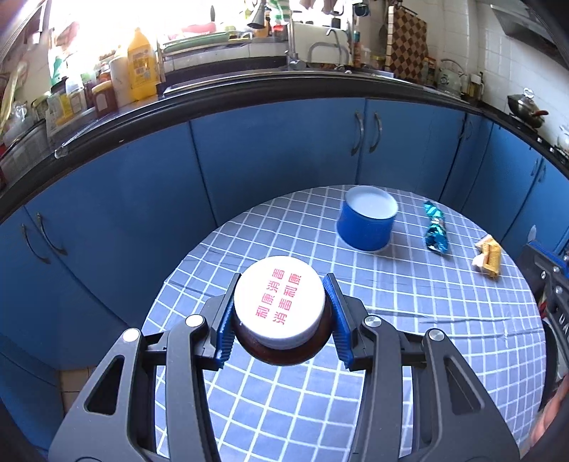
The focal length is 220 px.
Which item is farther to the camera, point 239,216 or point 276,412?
point 239,216

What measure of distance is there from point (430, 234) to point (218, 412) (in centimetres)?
33.7

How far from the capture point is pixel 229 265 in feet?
0.868

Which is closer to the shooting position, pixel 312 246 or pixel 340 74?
pixel 312 246

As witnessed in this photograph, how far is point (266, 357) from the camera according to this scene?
0.075 meters

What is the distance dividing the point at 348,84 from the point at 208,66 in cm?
57.1

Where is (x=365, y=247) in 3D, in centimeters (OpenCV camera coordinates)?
(10.6, 2.4, 27.0)

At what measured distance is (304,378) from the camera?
0.547 ft

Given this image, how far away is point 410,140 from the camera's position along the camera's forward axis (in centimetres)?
56.6

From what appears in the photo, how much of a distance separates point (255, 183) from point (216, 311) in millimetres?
366

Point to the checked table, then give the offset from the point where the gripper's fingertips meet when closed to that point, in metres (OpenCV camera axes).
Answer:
[391,306], offset (0.121, 0.052, 0.084)

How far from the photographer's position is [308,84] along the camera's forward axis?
0.341 metres

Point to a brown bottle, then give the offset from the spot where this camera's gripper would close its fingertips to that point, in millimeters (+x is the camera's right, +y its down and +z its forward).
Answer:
(279,306), offset (-1, -11, -65)

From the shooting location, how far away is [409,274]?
0.792ft

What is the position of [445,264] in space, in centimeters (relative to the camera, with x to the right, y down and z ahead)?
(22.9, 5.0, 24.7)

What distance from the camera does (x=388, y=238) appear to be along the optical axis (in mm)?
272

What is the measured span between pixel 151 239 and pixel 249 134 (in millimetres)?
276

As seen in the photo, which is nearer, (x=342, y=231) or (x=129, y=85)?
(x=342, y=231)

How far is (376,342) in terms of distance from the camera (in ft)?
0.205
